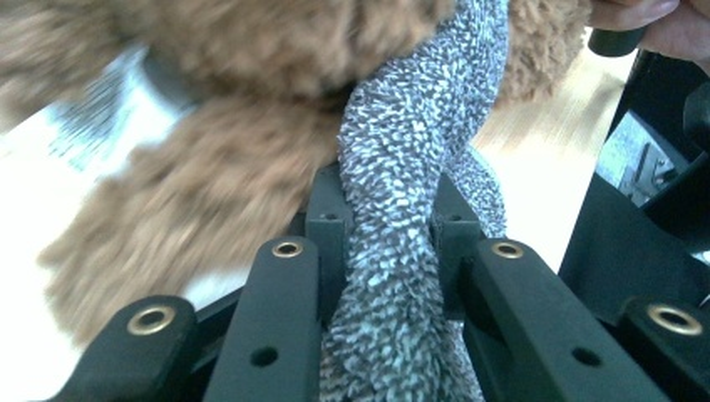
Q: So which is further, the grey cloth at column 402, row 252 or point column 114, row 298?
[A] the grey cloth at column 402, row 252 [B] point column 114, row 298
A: [B] point column 114, row 298
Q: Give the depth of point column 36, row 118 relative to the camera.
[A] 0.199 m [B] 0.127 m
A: [B] 0.127 m
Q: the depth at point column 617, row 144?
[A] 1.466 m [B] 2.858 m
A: [A] 1.466 m
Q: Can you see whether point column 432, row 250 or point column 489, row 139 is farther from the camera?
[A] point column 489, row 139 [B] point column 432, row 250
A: [A] point column 489, row 139
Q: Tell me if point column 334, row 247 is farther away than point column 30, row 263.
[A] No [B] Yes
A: [A] No
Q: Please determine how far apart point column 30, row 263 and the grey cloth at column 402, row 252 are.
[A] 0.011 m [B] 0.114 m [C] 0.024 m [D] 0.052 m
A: [B] 0.114 m
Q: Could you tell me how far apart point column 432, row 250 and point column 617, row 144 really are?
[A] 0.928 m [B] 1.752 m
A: [B] 1.752 m
